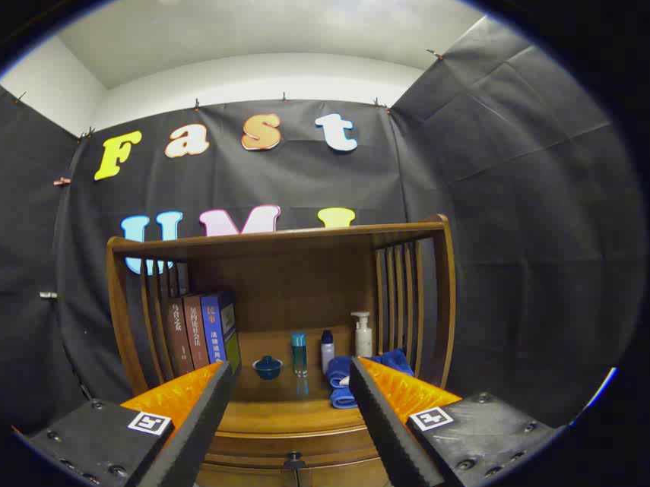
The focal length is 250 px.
how much farther the wooden cabinet at (x=284, y=279) is than the small blue lidded cup at (x=267, y=368) ... 0.154 meters
further back: the countertop at (x=284, y=414) or the spot at (x=214, y=222) ... The spot at (x=214, y=222)
the pump bottle at (x=363, y=334) depth estimate ... 0.585 meters
depth margin the spot at (x=398, y=102) over the white bottle at (x=327, y=349) ... 0.854 meters
range to the spot at (x=237, y=429) ... 0.292 meters
the spot at (x=384, y=103) depth estimate ... 1.568 meters
the spot at (x=303, y=360)/the spot at (x=121, y=330) farther from lens ... The spot at (x=303, y=360)
the spot at (x=262, y=174) z distance from camera ... 1.132 meters
